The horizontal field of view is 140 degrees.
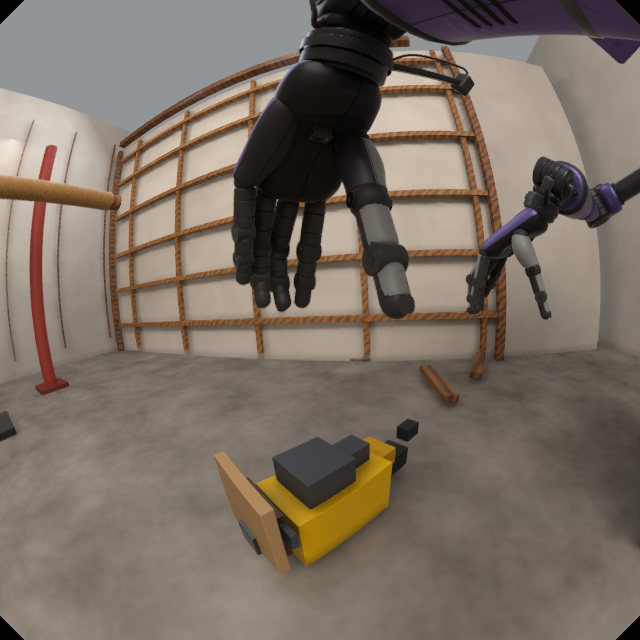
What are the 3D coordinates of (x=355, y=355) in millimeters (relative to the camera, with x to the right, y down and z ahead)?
(215, 215, 1571)

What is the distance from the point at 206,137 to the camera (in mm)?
1596

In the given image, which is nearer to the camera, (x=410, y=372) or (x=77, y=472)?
(x=77, y=472)

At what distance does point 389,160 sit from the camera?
1342 mm

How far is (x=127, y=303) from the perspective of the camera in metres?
2.121

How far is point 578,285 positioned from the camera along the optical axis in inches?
43.11

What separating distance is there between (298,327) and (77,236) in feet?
7.910

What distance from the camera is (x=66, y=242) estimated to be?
5.204 feet

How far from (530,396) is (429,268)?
87.5 centimetres

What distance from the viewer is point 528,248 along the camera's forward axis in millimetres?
421

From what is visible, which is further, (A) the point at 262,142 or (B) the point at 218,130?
(B) the point at 218,130

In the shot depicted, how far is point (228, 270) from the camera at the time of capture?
1.658m

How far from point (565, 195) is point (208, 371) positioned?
5.835 ft

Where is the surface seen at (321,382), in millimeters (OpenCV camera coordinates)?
(7, 303, 1250)

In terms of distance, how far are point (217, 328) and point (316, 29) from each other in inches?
74.06

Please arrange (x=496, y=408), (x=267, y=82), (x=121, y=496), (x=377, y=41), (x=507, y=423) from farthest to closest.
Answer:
1. (x=267, y=82)
2. (x=496, y=408)
3. (x=507, y=423)
4. (x=121, y=496)
5. (x=377, y=41)

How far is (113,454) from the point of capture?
58.0cm

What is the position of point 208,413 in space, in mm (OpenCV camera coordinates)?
(-444, 373, 937)

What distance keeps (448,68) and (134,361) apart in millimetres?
3293

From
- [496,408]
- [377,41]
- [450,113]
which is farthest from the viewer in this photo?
[450,113]

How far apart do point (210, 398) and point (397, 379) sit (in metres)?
0.881

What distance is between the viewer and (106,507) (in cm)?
36.2

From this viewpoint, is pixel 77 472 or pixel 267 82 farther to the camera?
pixel 267 82
